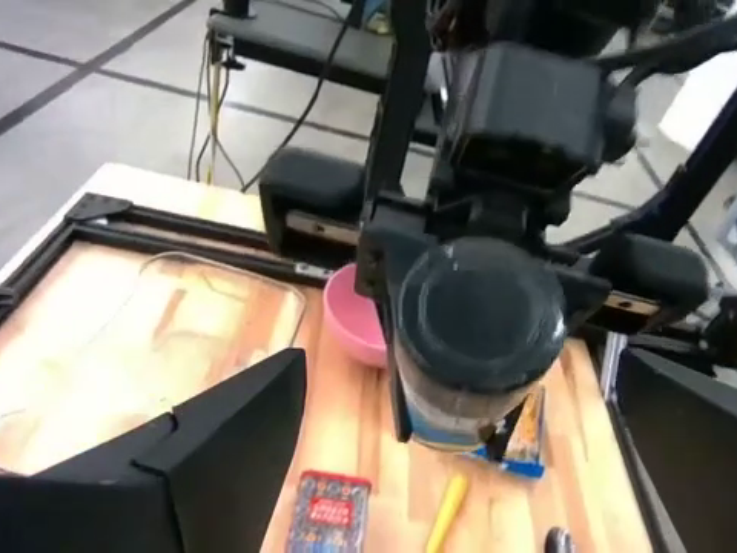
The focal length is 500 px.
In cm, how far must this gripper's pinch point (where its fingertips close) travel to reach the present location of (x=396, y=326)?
2.7

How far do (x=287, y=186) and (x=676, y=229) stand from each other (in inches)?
22.61

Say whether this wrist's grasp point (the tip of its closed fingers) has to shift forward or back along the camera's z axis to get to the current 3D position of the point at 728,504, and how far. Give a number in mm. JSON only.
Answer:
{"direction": "back", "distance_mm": 39}

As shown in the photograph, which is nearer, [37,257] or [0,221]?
[37,257]

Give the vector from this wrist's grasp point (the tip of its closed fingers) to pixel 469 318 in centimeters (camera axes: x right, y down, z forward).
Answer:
(0.4, -0.9, 1.7)

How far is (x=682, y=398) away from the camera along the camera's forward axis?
0.258 feet

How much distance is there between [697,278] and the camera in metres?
0.18

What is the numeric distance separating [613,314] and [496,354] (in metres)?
0.12

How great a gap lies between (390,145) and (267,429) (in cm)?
50.5

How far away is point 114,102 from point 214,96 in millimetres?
1726

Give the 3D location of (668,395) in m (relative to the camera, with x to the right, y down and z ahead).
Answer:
(0.053, 0.021, 0.082)

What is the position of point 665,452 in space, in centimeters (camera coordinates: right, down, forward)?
(5.3, 3.2, 8.3)

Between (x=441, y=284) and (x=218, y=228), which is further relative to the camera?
(x=218, y=228)

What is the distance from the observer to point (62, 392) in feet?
1.71

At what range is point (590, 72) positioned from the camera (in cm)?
15.6

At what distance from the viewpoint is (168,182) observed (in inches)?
31.20

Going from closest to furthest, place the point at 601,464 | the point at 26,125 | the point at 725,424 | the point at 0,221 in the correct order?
the point at 725,424, the point at 601,464, the point at 0,221, the point at 26,125

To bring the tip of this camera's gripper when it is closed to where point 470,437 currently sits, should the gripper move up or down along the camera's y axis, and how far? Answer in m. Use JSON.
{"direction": "down", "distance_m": 0.030}

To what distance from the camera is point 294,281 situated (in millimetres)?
697

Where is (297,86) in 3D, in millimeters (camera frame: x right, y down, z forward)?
(-431, -1169, 3133)

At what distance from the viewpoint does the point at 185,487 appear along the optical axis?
6.4 cm

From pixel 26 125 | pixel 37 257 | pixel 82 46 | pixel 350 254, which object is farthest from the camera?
pixel 82 46

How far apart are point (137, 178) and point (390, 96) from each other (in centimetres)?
44.8

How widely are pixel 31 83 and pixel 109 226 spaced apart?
238.4 cm

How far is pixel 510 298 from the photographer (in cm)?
12.4

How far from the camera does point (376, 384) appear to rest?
59.8 cm

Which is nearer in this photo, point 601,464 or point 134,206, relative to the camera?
point 601,464
